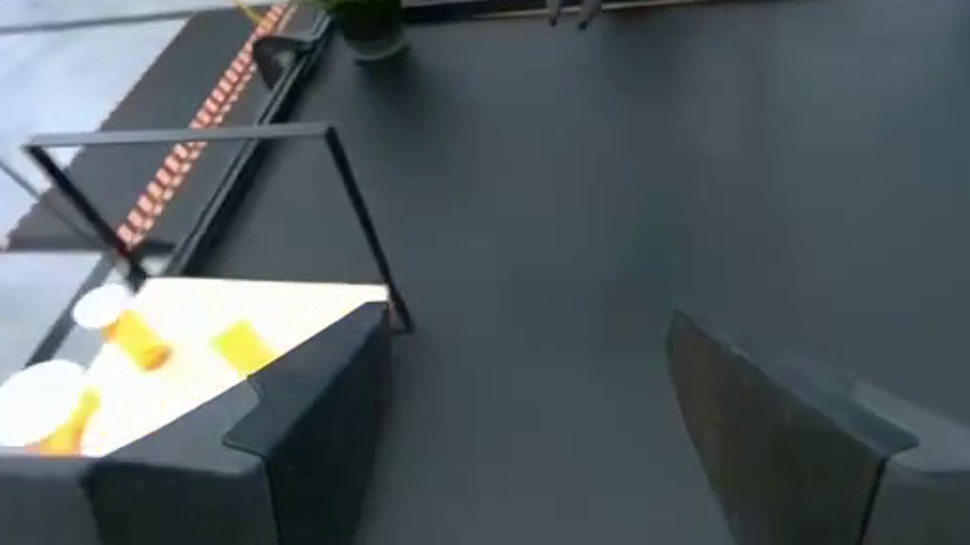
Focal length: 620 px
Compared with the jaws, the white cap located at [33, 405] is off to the left.
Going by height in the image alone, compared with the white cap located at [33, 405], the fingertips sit higher.
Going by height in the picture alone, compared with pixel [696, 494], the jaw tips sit higher.
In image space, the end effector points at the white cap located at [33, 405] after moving down.
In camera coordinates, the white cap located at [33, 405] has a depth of 0.32 m.
